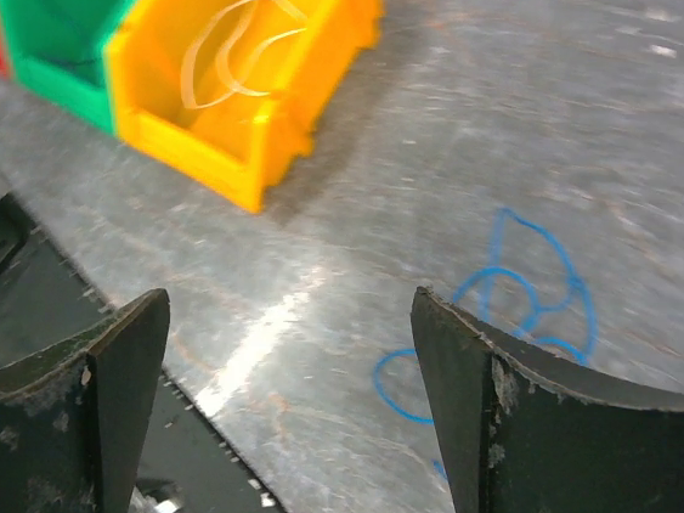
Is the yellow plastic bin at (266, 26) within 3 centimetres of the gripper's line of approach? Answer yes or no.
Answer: no
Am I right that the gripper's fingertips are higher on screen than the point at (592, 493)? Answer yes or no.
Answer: yes
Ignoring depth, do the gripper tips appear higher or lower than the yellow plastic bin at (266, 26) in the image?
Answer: lower
